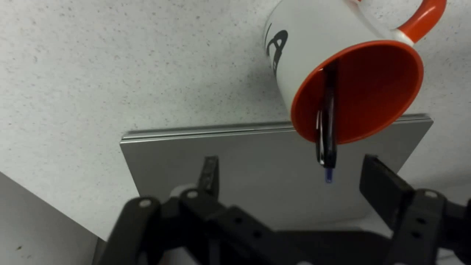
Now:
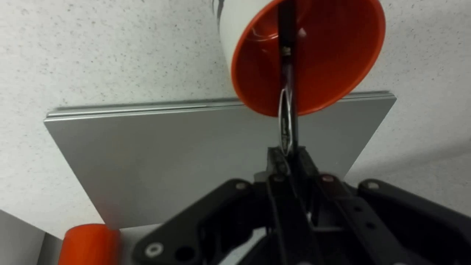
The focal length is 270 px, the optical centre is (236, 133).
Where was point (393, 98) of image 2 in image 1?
[430, 121]
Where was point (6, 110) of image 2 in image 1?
[89, 133]
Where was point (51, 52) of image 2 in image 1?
[131, 87]
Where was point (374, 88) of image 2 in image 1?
[410, 111]
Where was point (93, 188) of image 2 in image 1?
hidden
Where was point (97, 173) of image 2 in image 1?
[155, 187]
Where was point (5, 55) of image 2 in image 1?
[96, 90]
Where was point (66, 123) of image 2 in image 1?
[137, 144]
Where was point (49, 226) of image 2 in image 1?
[105, 234]
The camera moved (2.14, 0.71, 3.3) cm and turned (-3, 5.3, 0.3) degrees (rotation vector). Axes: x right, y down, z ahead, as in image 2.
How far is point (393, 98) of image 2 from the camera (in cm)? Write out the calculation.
In image 1: (430, 121)
Lens distortion: small
Corrected for the turn = (430, 121) rotated by (3, -5.3, -0.3) degrees = (395, 107)
Parallax in y = 107 - 98 = 9 px, too small to triangulate
Estimated depth ~ 30.2 cm
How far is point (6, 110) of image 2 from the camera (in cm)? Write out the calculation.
In image 1: (89, 133)
Lens distortion: small
Corrected for the turn = (89, 133) rotated by (3, -5.3, -0.3) degrees = (55, 119)
Parallax in x = 55 - 6 = 49 px
Pixels from centre = 55 - 236 = -181 px
Depth = (focal length * move right - pixels from centre * move ahead) / parallax = (270 * 2.14 - (-181) * 3.3) / 49 = (577.8 - (-597.3)) / 49 = 1175.1 / 49 = 24.0 cm
